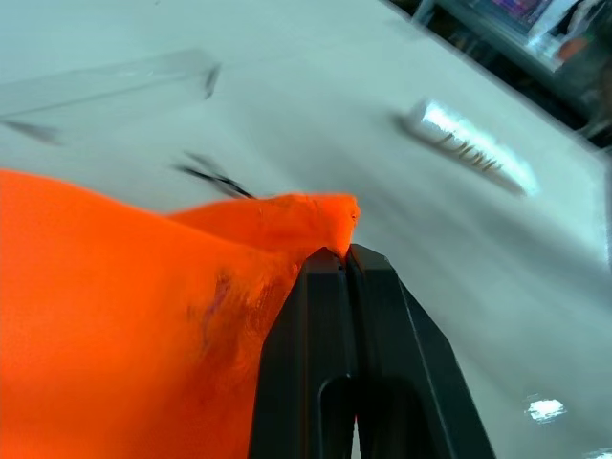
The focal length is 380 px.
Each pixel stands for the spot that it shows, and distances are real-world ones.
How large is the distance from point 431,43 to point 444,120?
1.129 feet

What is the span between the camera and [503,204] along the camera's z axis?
1.217 ft

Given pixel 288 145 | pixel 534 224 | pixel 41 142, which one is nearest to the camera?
pixel 41 142

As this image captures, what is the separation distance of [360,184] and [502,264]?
0.132 metres

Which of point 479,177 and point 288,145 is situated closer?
point 288,145

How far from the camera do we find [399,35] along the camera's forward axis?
22.73 inches

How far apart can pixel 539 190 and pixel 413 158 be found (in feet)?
0.601

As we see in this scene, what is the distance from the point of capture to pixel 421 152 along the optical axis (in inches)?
14.41

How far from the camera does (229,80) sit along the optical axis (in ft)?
0.995

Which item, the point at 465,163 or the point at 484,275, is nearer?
the point at 484,275

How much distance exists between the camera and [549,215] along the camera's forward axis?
0.399 m

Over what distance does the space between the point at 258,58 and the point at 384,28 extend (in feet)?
1.036

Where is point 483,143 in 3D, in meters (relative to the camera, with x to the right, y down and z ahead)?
(0.179, -0.090, 0.381)

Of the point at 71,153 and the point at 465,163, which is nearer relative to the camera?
the point at 71,153

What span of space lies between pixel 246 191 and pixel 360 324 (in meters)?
0.178

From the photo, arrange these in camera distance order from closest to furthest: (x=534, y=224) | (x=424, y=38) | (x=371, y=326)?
(x=371, y=326) < (x=534, y=224) < (x=424, y=38)

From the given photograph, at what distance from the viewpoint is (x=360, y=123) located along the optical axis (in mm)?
351

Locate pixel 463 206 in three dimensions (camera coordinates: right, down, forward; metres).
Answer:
(0.139, -0.023, 0.335)

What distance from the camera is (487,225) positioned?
332mm

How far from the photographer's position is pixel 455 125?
0.370m

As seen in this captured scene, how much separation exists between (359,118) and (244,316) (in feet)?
0.949

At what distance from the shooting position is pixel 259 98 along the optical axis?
305 mm

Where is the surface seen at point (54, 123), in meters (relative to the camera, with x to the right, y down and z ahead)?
(-0.138, -0.059, 0.203)
